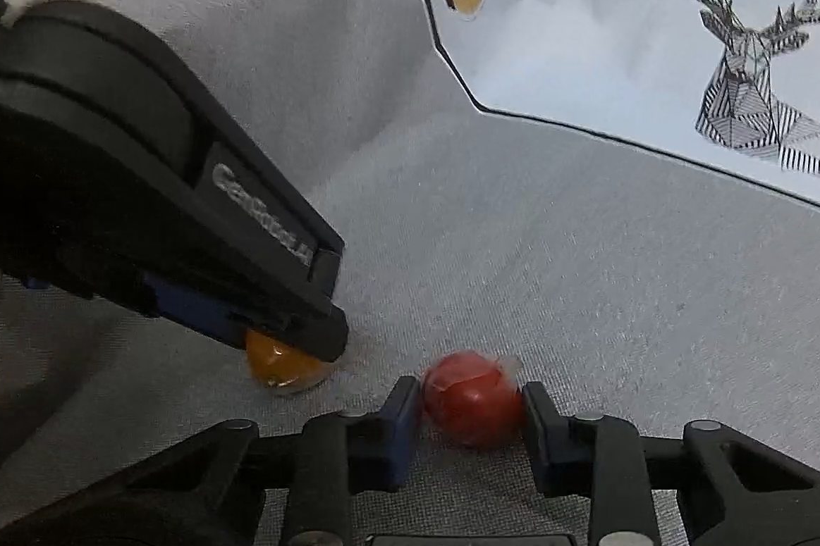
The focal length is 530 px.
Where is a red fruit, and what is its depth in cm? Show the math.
Location: (474, 401)
Edge pixels: (440, 359), (508, 443)
Apparent span = sqrt((508 - 440)^2 + (443 - 359)^2) = 108 px
Physical span ≈ 2.9 cm
Depth = focal length * physical span / apparent span = 530 * 2.9 / 108 = 14.2 cm
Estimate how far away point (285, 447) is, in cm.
8.6
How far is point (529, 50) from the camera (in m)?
0.352
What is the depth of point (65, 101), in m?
0.049
